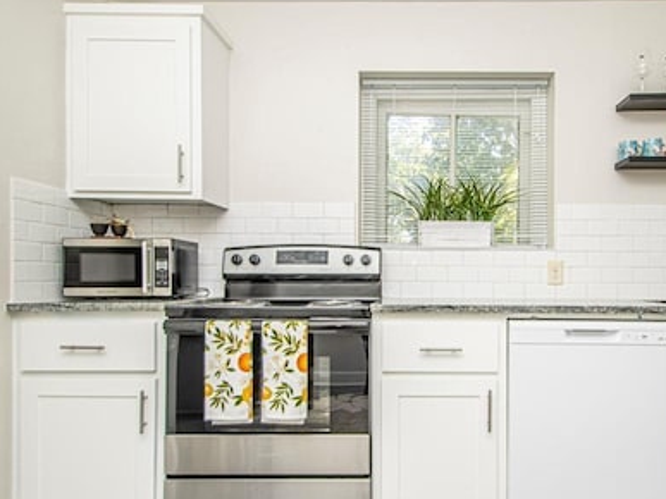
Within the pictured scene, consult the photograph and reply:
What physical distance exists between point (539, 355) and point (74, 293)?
6.36ft

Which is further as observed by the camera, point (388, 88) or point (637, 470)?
point (388, 88)

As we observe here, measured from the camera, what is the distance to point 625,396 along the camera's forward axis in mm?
1838

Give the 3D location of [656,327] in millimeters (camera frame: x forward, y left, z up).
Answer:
(1843, -1234, -298)

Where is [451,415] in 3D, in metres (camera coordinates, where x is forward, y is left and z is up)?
(1.97, -0.46, -0.65)

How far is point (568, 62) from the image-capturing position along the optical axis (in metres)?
2.58

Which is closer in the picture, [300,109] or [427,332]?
[427,332]

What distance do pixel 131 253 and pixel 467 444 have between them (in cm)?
162

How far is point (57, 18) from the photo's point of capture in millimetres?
2518

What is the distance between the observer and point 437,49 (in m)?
2.68

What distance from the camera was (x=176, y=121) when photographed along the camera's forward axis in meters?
2.49

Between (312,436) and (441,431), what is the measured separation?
1.62 ft

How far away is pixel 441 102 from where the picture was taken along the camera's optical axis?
2838 mm

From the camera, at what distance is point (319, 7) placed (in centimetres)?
278

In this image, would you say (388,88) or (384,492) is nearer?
(384,492)

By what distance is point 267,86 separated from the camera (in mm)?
2814

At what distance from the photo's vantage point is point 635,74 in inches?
98.8

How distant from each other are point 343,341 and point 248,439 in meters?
0.51

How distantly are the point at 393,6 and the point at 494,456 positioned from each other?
220 centimetres

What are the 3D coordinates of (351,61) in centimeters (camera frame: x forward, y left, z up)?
(275, -11, 95)

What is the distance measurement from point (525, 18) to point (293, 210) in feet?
5.00
